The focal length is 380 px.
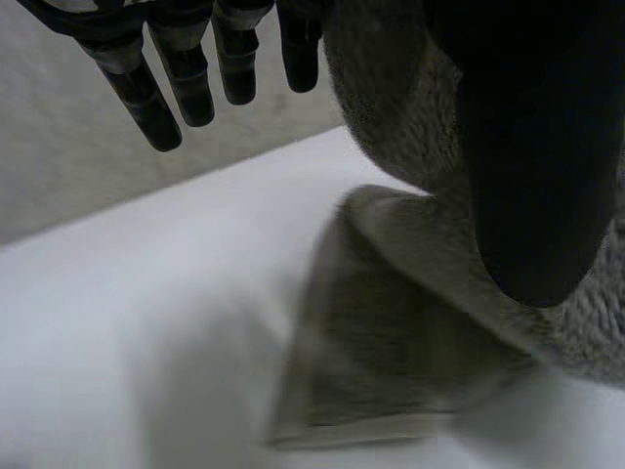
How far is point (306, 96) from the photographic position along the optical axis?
0.652 metres

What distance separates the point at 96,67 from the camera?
0.479 meters

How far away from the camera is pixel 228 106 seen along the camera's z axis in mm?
582
